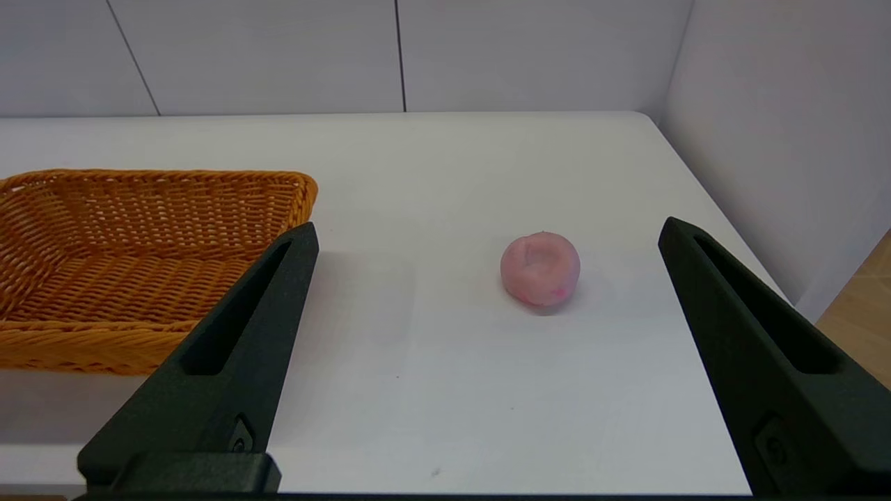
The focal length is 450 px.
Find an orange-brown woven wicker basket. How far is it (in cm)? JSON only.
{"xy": [131, 244], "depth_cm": 40.7}
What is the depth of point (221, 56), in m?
0.614
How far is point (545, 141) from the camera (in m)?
0.571
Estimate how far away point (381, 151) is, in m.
0.564
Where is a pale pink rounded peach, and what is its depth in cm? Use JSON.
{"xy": [539, 259], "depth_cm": 33.8}
